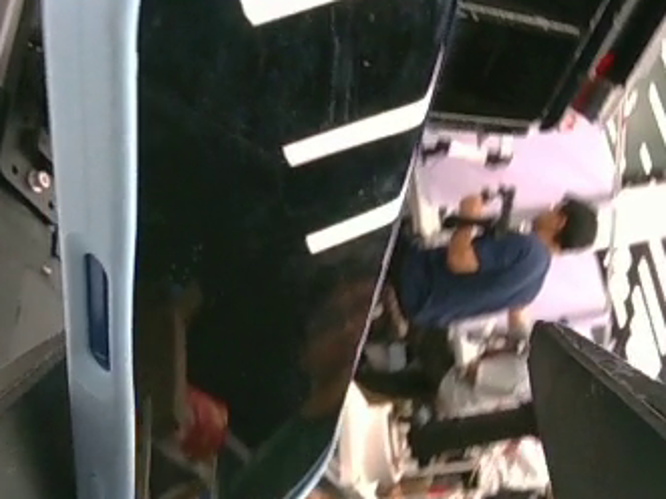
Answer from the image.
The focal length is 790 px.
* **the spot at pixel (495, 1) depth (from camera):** 0.167 metres
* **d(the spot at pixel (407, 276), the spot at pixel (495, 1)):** 2.973 metres
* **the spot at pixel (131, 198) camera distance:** 0.091 metres
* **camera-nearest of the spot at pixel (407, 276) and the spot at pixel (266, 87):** the spot at pixel (266, 87)
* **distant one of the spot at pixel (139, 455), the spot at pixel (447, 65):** the spot at pixel (447, 65)
